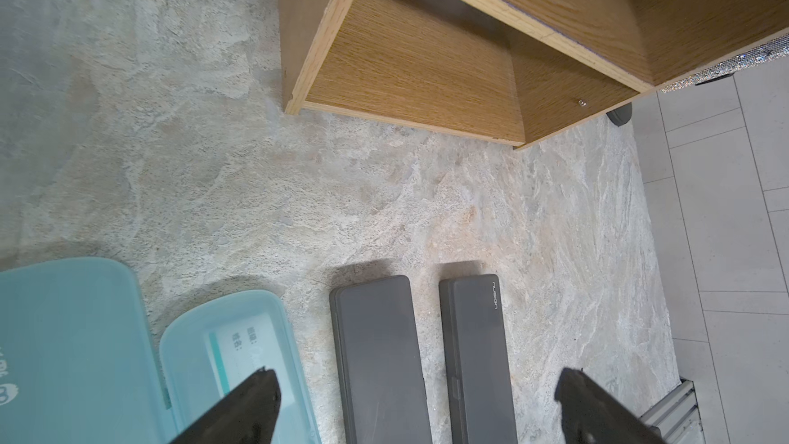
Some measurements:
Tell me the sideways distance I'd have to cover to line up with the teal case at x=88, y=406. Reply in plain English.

The left/right displacement of the teal case relative to the tool tip is 0.18 m to the left.

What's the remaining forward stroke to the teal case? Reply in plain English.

Projected onto the approach axis, the distance from the fingertips to the teal case comes to 0.04 m.

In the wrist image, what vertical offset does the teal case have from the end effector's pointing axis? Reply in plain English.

The vertical component of the teal case's offset from the gripper axis, in the wrist image, is 0.07 m down.

